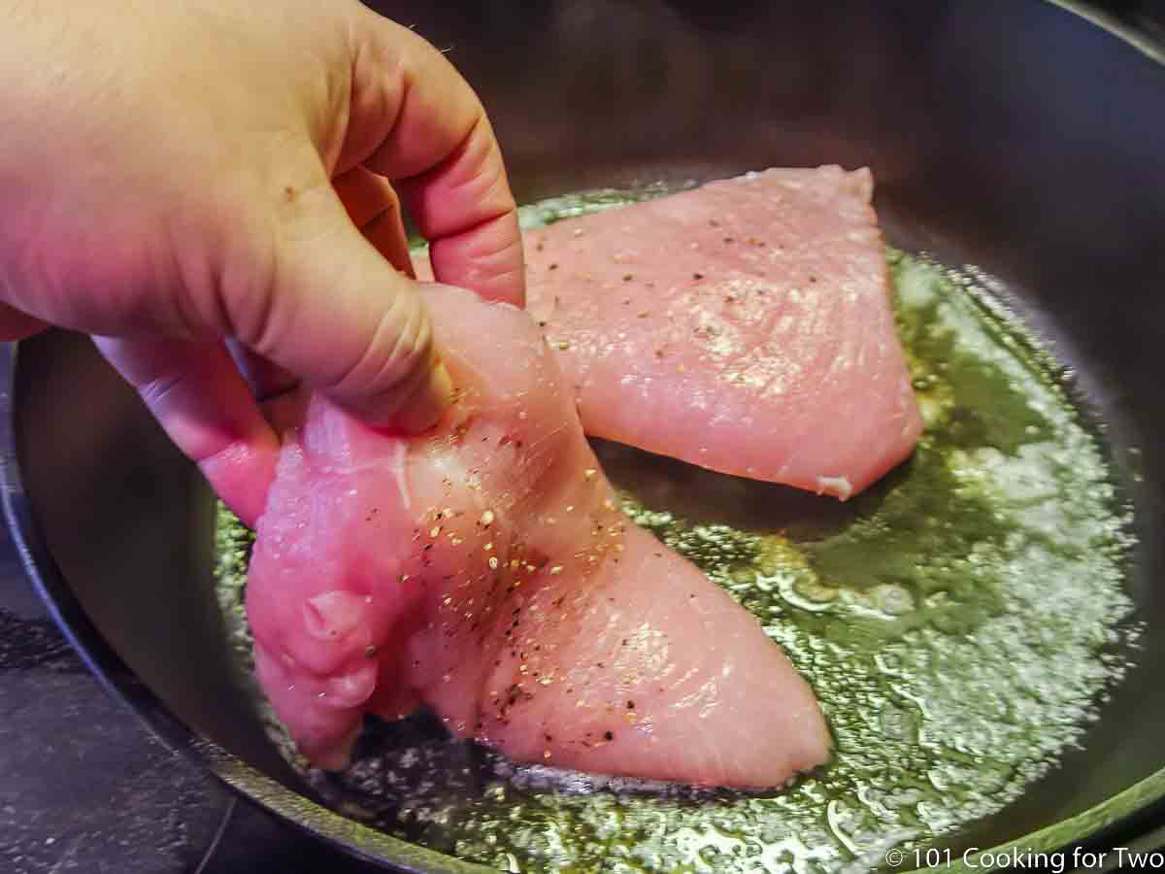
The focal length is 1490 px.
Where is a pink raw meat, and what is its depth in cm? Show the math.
Location: (508, 589)
Edge pixels: (280, 464), (820, 762)
Apparent size = sqrt((820 - 280)**2 + (762 - 464)**2) = 617 px
Physical size ~ 14.0 cm
Distance = focal length * physical size / apparent size = 1490 * 14.0 / 617 = 33.8 cm
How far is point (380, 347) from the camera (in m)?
0.279
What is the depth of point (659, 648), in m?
0.347
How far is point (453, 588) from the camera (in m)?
0.329
